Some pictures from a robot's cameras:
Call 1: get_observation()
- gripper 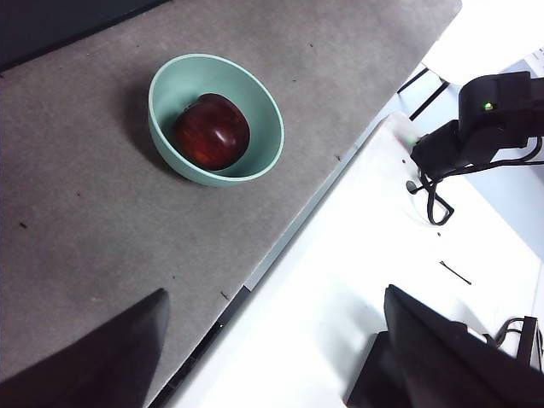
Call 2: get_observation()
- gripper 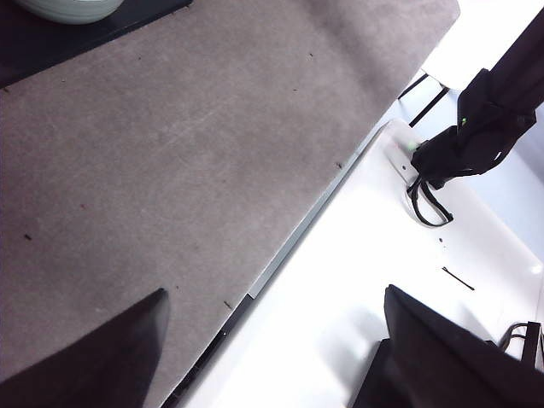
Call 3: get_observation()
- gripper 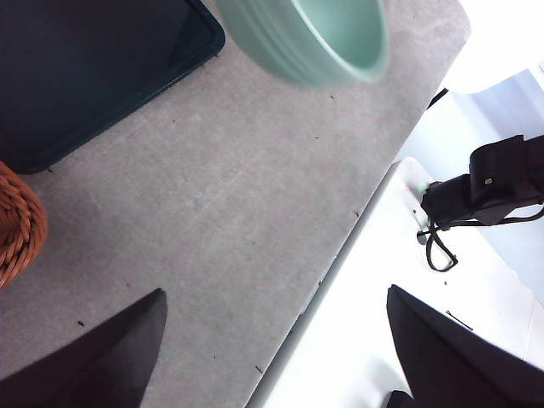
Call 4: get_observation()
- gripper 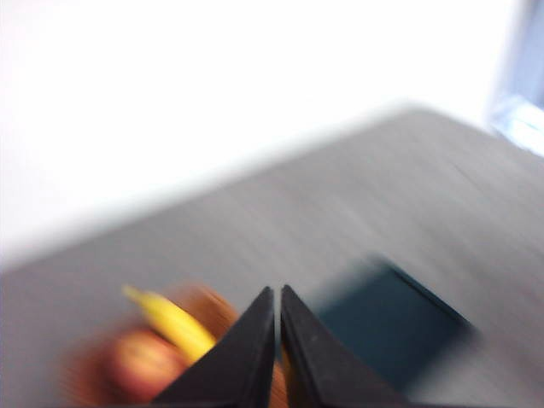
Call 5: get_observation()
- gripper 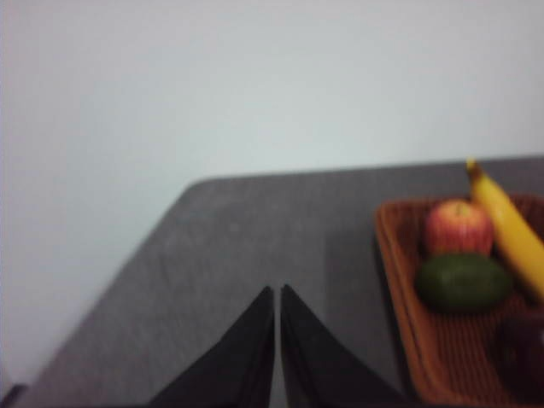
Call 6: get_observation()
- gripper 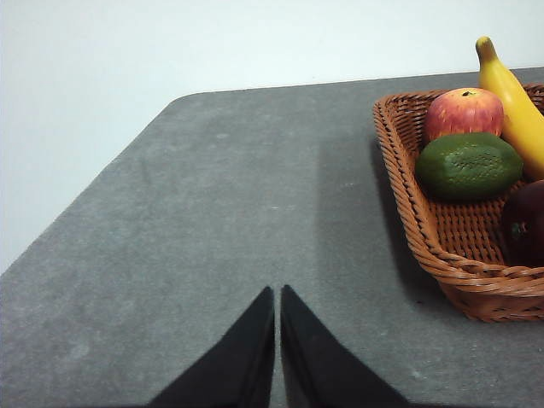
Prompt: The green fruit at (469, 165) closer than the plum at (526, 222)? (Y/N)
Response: N.

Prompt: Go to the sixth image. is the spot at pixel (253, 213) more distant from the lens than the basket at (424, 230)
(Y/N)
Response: Y.

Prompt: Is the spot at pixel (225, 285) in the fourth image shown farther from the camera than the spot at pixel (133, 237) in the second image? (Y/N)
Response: Y.

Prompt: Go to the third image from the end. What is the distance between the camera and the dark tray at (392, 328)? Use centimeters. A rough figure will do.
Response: 52 centimeters.

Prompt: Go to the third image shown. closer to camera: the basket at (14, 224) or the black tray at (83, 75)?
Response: The basket.

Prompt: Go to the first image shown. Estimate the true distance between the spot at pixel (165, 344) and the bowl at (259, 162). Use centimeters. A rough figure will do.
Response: 17 centimeters.

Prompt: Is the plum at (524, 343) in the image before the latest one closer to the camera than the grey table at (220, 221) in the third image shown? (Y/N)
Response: Y.

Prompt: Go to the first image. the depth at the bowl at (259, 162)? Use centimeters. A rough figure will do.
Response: 35 centimeters.

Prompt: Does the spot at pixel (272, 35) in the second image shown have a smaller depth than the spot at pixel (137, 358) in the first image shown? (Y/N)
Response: N.

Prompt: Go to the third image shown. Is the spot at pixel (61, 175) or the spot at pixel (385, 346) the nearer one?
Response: The spot at pixel (61, 175).

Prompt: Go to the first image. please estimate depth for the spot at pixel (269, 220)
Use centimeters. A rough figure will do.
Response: 38 centimeters.

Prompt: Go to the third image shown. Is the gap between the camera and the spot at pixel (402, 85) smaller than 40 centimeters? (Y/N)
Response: N.

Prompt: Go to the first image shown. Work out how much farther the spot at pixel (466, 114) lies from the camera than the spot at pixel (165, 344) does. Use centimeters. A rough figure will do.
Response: 14 centimeters.

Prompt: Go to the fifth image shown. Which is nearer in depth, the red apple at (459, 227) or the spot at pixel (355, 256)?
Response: The red apple at (459, 227).

